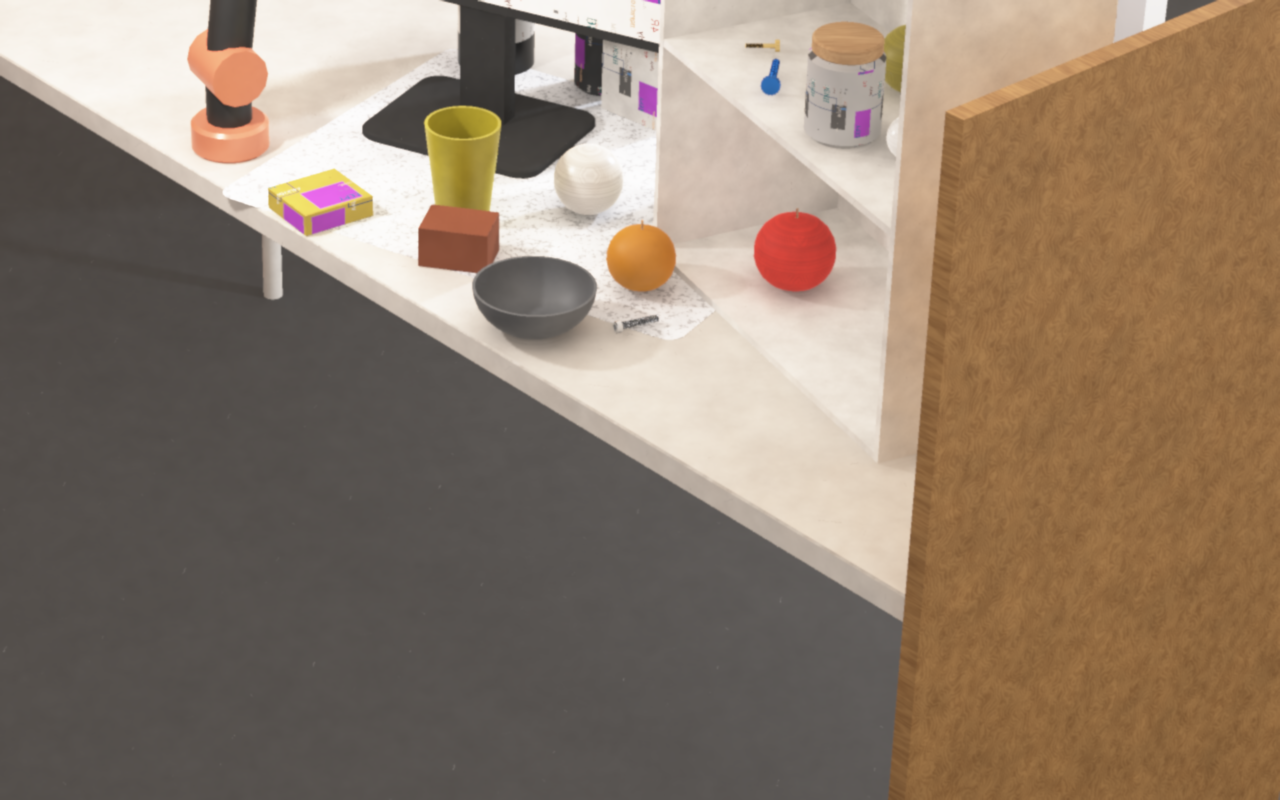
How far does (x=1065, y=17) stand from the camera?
297.7 cm

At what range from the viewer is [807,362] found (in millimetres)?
3270

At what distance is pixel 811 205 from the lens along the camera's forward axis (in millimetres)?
3530

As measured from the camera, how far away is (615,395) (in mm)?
3222

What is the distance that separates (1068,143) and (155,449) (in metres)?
2.19

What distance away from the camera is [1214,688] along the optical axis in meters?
3.33

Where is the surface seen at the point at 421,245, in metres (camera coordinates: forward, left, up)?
(3.416, 0.222, 0.157)

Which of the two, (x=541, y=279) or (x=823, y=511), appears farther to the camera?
(x=541, y=279)

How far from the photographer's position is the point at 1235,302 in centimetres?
306.8

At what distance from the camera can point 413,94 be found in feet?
12.30

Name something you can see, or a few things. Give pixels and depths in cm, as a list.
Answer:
- monitor (493, 79): 366.6 cm
- bolt (634, 323): 332.5 cm

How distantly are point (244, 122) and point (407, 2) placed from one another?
436 millimetres

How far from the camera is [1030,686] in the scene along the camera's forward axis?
3.09 metres

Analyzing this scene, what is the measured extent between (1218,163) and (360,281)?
0.93 metres

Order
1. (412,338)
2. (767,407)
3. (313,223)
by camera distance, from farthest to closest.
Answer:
(412,338)
(313,223)
(767,407)

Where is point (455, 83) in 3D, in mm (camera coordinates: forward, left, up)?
(3775, 207, 355)

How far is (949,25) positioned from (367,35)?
1.15 m

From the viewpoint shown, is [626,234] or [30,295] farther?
[30,295]
